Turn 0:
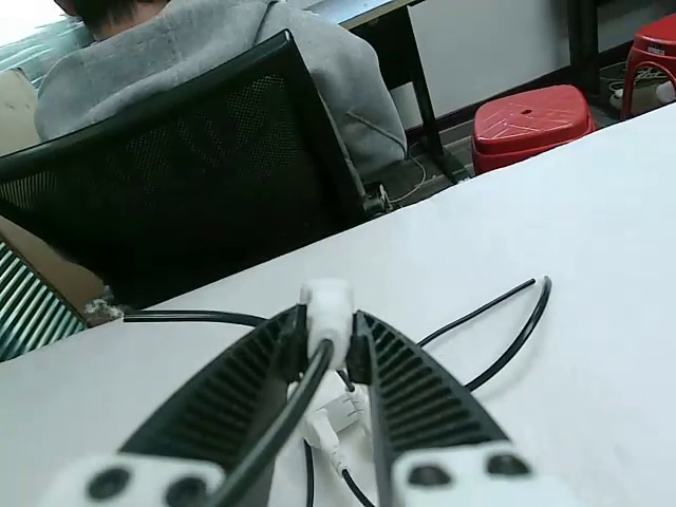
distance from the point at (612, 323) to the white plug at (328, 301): 9in.
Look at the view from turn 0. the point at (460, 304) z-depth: 14in.
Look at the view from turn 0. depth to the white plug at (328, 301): 5in.
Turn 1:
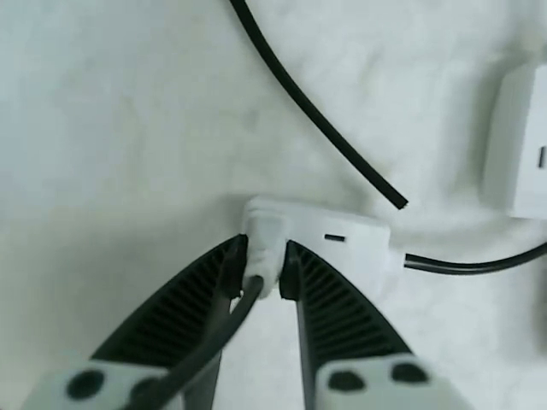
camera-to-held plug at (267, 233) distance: 5in.
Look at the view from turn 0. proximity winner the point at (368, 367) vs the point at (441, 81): The point at (368, 367).
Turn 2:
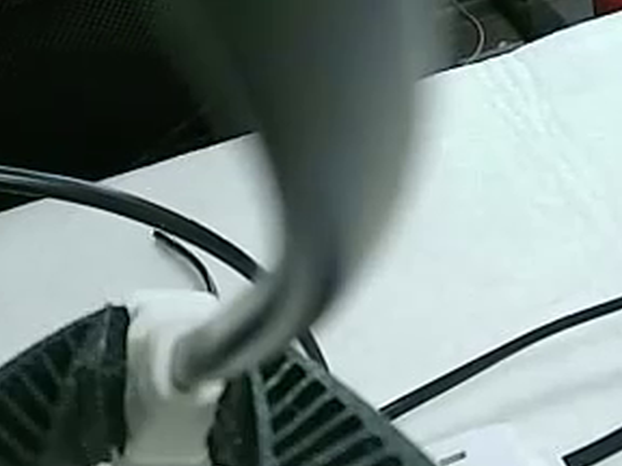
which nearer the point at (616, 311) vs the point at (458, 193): The point at (616, 311).
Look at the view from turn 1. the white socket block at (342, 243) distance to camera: 5in.
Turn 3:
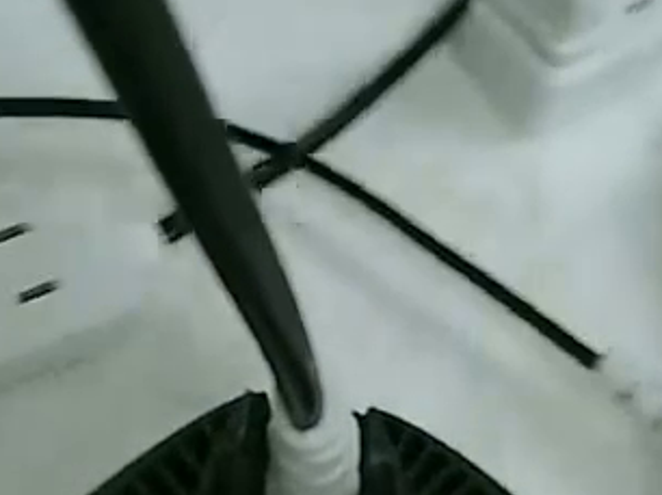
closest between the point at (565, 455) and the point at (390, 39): The point at (565, 455).
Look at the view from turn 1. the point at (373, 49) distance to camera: 5in.
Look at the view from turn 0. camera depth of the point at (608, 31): 76in.
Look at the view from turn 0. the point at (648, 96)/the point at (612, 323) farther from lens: The point at (648, 96).
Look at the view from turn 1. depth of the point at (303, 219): 5in.
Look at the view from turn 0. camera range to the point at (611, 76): 76in.
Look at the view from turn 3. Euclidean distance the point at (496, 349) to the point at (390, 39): 3in.
